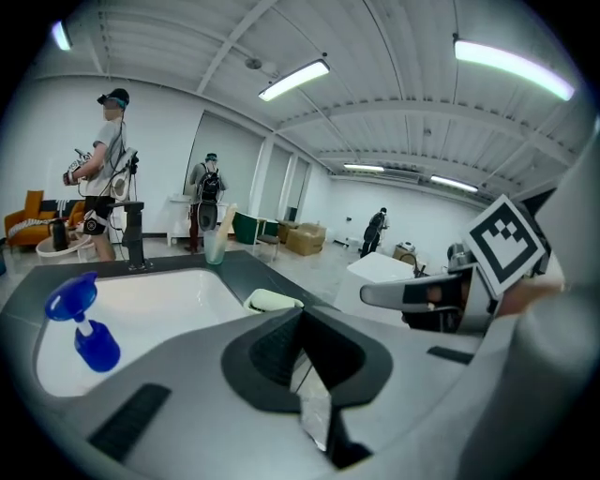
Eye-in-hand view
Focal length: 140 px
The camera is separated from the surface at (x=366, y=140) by 2.54 m.
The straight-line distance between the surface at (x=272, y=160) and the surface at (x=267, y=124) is 0.89 m.
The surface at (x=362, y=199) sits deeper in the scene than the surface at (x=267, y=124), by 1.75 m.
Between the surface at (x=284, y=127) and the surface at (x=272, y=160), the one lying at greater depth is the surface at (x=272, y=160).
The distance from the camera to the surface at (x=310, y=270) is 2.27 m.
